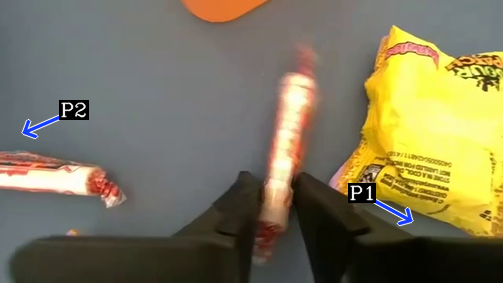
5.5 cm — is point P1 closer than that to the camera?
no

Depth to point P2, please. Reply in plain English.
The camera sees point P2 at a depth of 11.5 cm.

